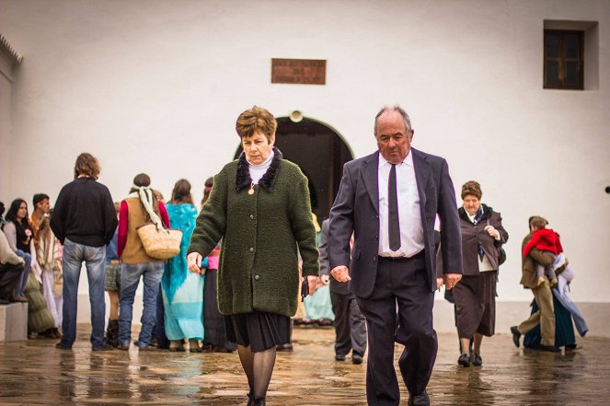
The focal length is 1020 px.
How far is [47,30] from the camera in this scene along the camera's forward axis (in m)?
15.8

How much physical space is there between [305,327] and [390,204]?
428 inches

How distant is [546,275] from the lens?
1359cm

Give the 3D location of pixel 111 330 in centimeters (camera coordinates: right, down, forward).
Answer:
(-223, 146, 1171)

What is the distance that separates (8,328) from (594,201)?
952 cm

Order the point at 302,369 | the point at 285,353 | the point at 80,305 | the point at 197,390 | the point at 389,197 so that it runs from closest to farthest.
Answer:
1. the point at 389,197
2. the point at 197,390
3. the point at 302,369
4. the point at 285,353
5. the point at 80,305

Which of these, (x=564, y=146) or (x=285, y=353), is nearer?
(x=285, y=353)

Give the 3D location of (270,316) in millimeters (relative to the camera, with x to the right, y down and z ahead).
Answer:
(-210, 678, 6086)

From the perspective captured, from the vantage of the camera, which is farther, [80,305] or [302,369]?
[80,305]

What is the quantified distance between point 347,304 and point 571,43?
8.35 meters

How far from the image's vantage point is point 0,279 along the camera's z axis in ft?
39.1

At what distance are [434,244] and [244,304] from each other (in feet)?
3.89

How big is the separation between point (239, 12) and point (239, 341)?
10.6 meters

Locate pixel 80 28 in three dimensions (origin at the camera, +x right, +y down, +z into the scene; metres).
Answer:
(-3.52, -2.74, 15.91)

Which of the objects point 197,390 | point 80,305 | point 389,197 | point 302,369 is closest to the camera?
point 389,197

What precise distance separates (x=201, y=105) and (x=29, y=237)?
13.6 ft

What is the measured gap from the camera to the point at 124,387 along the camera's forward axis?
297 inches

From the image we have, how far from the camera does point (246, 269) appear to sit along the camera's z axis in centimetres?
609

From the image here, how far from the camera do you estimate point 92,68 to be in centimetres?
1594

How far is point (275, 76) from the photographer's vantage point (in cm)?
1611

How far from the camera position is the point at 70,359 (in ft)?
31.8

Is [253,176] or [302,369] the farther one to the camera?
[302,369]

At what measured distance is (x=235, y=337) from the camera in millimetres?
6199
